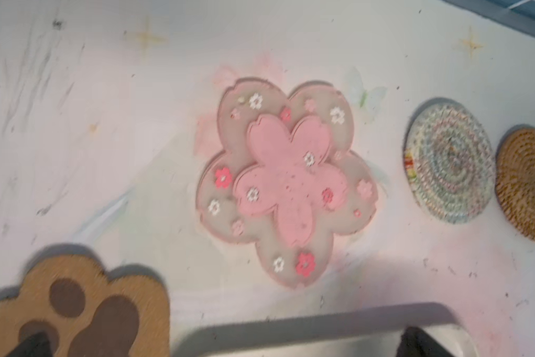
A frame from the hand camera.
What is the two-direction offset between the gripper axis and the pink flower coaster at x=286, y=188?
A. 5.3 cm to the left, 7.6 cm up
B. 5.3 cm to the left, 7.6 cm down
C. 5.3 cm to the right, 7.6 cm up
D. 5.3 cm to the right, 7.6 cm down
D. 5.3 cm to the right, 7.6 cm down
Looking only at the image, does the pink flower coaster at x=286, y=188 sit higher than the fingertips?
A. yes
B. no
A. yes
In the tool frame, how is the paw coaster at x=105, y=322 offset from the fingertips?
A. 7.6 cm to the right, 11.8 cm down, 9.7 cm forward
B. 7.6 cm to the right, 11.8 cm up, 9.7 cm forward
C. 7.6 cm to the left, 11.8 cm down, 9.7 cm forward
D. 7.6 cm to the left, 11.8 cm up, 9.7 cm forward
C. 7.6 cm to the left, 11.8 cm down, 9.7 cm forward
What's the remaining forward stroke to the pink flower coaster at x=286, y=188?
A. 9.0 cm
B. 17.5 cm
B. 17.5 cm
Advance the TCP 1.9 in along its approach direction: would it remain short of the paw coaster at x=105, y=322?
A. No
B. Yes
B. Yes
